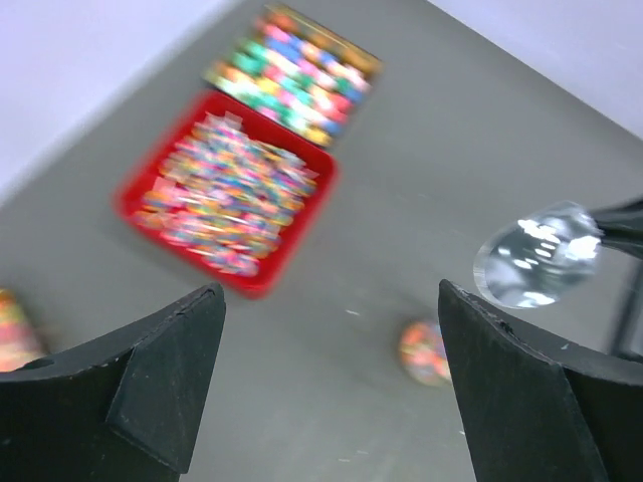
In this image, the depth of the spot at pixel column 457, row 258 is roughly 511mm.
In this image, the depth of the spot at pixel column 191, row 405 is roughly 116mm.
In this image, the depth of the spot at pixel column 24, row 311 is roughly 404mm.
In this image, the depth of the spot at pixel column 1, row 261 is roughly 416mm.
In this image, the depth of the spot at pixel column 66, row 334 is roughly 404mm.
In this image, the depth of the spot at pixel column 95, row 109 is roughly 487mm.
